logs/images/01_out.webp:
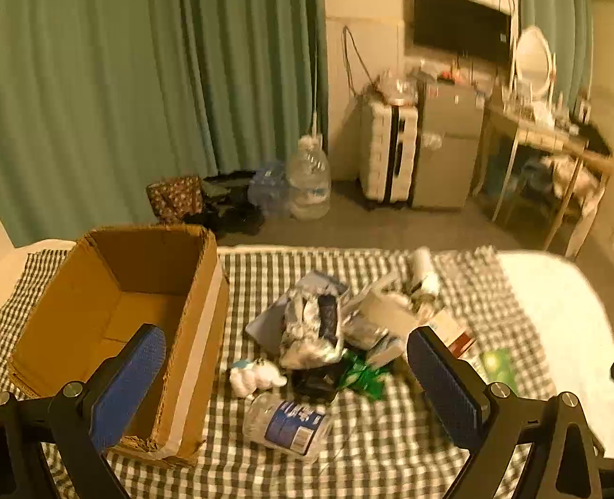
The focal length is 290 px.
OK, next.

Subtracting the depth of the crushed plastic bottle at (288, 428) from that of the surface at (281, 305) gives 17 cm.
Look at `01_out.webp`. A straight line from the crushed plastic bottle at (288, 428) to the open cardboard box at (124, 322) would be 30 cm long.
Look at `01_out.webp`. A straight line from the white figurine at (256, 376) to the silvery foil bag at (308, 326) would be 9 cm long.
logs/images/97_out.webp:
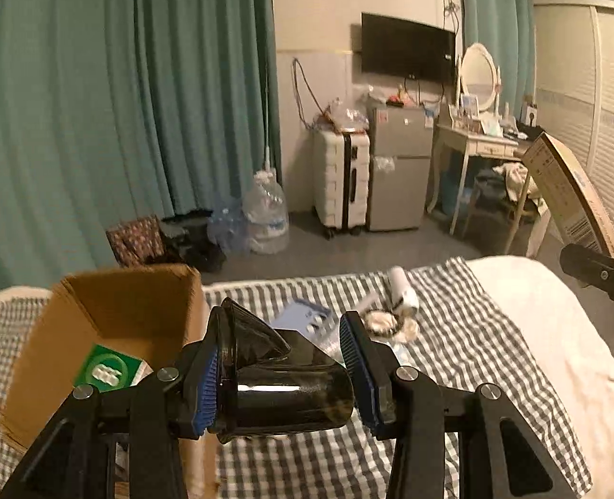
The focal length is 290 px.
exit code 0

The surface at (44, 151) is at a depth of 70 cm.
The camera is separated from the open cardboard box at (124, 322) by 37 cm.
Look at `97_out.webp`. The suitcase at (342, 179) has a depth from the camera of 159 cm.
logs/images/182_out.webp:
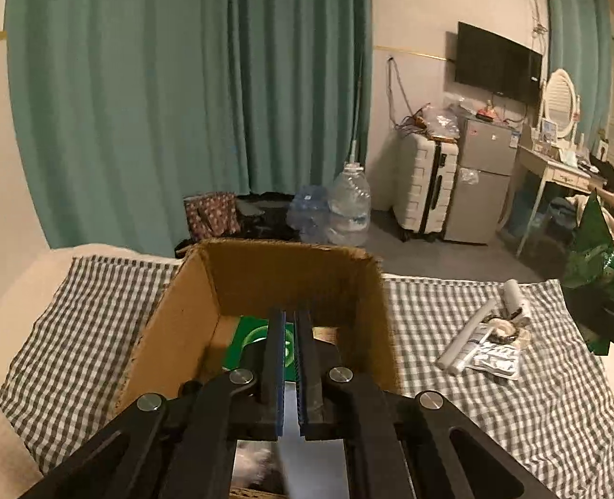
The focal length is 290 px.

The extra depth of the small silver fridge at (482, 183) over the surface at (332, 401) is 138 cm.
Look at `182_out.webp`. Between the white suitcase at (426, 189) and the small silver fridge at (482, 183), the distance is 36 cm.
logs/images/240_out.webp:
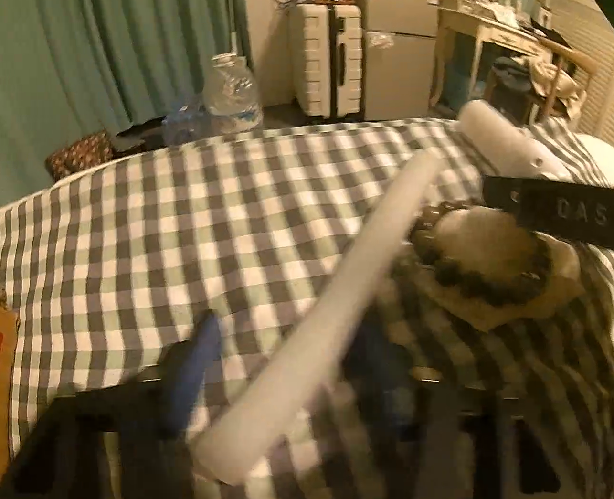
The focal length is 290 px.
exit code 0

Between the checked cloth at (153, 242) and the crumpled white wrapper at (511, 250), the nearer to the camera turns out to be the crumpled white wrapper.
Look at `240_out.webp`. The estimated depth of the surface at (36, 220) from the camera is 13 cm.
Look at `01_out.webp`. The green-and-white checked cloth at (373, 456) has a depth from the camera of 25 cm.
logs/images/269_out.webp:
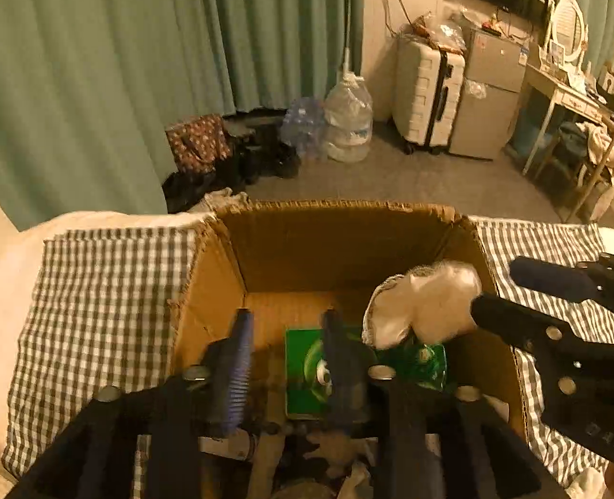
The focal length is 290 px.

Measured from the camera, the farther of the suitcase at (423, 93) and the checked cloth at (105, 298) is the suitcase.
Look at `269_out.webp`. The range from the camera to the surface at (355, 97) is 121 cm.
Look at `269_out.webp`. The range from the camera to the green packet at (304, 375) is 21 cm.
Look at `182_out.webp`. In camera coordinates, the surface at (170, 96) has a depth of 106 cm.
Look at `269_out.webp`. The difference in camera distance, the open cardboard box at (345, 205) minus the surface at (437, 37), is -83 cm.
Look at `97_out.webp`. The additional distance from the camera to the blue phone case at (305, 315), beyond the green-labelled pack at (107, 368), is 19 cm.
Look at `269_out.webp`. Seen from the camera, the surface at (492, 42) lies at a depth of 97 cm.
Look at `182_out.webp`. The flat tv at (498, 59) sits 127 cm from the camera.
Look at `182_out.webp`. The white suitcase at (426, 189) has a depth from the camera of 152 cm.
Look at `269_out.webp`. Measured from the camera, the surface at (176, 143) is 126 cm away.
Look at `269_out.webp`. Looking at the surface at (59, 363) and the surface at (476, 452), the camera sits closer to the surface at (476, 452).
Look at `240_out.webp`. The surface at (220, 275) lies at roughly 12 cm from the camera.
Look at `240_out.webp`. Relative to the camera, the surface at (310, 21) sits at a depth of 93 cm.
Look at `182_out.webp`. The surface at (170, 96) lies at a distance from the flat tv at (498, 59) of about 192 cm.
